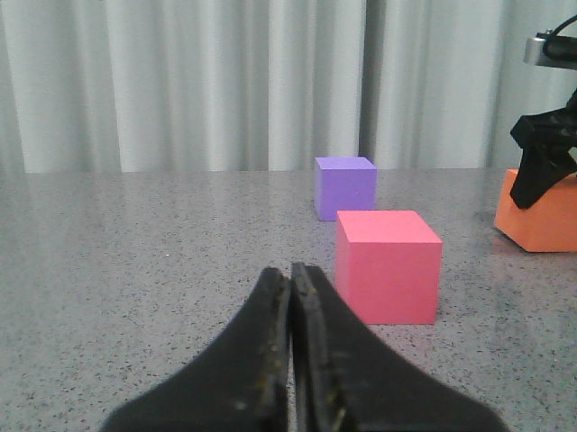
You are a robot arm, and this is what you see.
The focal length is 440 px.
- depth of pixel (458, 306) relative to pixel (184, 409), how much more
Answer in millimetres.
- 270 mm
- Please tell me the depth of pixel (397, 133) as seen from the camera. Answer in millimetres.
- 720 mm
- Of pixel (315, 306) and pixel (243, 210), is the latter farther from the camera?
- yes
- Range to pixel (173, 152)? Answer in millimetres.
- 728 mm
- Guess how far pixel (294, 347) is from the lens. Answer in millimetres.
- 109 mm
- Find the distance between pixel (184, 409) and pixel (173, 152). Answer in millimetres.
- 702 mm
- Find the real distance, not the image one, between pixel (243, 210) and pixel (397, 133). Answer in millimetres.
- 320 mm
